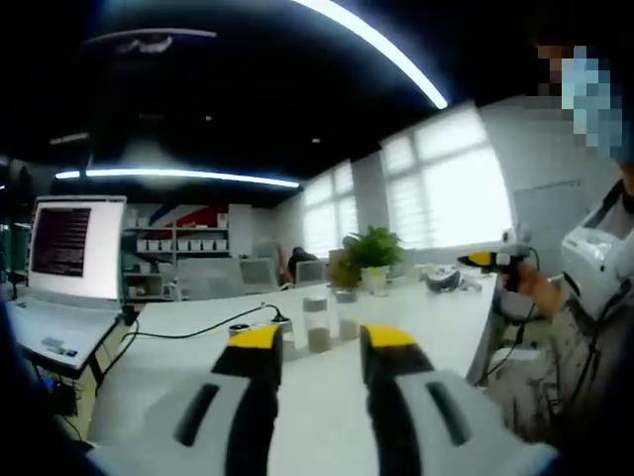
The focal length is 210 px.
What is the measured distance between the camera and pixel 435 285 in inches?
31.85

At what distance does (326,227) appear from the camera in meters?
4.156

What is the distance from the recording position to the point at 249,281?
238.0 cm

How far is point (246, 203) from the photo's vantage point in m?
5.389

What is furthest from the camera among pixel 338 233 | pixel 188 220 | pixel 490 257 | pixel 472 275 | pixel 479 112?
pixel 188 220

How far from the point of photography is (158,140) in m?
2.324

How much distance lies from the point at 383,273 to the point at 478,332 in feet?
2.465

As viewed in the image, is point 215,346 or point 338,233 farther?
point 338,233

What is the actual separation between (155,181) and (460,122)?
5972 mm

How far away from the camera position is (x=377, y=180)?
3.121m

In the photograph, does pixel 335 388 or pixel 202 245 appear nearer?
pixel 335 388

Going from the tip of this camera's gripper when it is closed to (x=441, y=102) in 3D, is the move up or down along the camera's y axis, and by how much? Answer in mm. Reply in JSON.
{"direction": "up", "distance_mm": 1591}

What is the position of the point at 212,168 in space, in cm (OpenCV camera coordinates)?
(-224.8, -136.7, 365.5)

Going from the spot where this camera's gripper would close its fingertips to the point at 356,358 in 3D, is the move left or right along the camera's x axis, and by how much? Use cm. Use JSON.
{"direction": "right", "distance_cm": 7.1}

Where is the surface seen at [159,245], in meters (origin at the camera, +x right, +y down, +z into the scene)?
(-3.837, 0.243, 3.787)

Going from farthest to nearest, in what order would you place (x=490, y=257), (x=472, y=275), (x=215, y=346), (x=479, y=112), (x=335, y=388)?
(x=479, y=112)
(x=472, y=275)
(x=215, y=346)
(x=490, y=257)
(x=335, y=388)

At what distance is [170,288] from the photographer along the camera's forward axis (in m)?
2.219

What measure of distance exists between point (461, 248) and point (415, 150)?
4.841 feet

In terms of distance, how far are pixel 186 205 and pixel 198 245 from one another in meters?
1.123

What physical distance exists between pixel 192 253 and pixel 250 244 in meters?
1.539

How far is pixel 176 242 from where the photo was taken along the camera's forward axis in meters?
4.067

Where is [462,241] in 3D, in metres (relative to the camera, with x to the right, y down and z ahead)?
(1.678, 0.076, 2.089)

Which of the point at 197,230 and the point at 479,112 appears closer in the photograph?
the point at 479,112

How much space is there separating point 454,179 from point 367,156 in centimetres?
157.8

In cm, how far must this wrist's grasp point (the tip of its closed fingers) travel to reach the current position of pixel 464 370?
31.0

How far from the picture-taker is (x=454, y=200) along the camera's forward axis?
2.160 meters

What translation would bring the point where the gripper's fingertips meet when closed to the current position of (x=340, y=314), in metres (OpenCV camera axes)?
(0.047, 0.147, 0.364)
